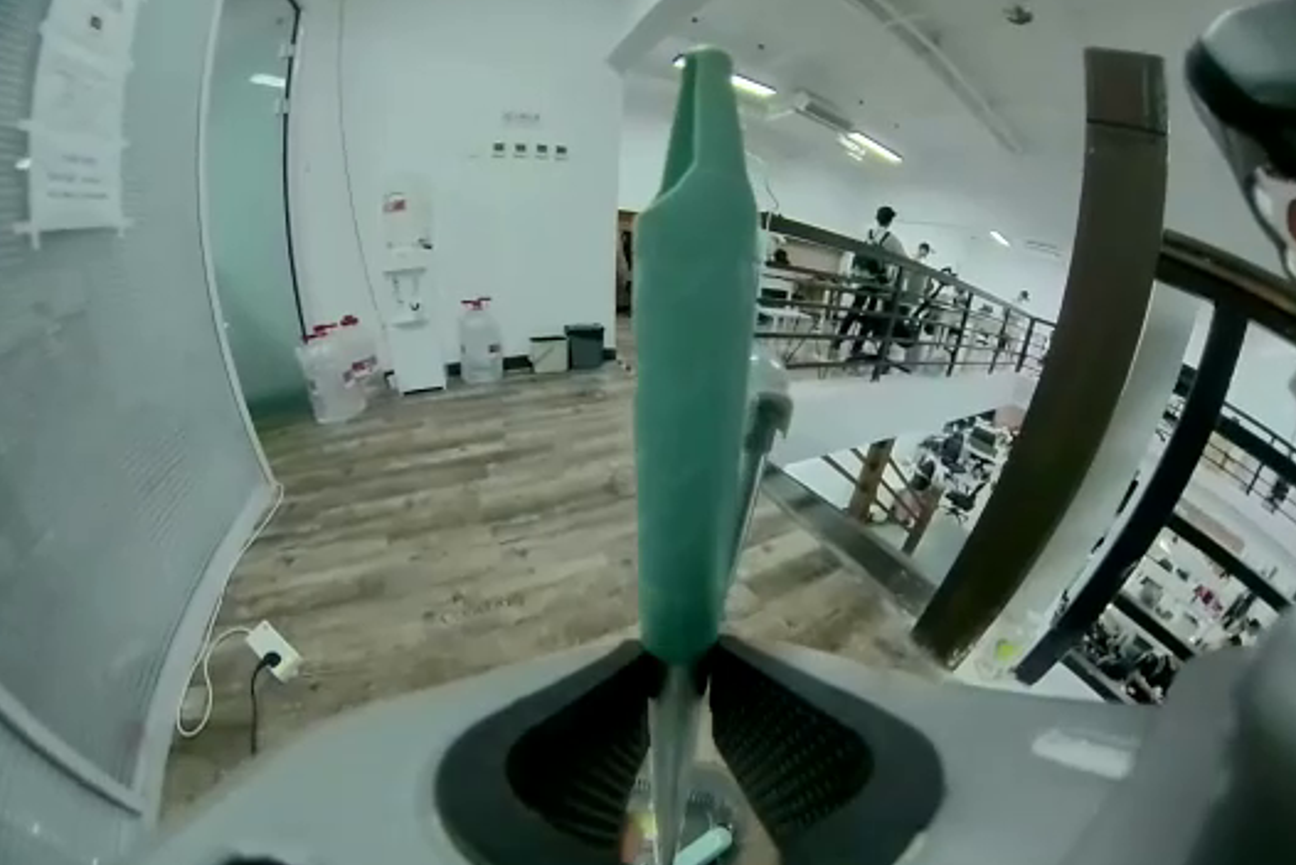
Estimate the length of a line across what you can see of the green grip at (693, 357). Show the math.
Real size ≈ 2.6 cm
Opposite edges: (639, 355), (747, 359)
Apparent size = √((747 - 639)² + (359 - 355)²) = 108 px
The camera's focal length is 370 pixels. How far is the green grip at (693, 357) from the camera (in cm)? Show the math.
Distance = focal length · real size / apparent size = 370 · 2.6 / 108 = 8.9 cm
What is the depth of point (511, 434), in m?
1.68
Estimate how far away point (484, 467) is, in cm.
141.8
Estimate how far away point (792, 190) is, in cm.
475.2
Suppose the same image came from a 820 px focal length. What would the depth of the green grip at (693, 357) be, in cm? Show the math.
Distance = focal length · real size / apparent size = 820 · 2.6 / 108 = 19.7 cm
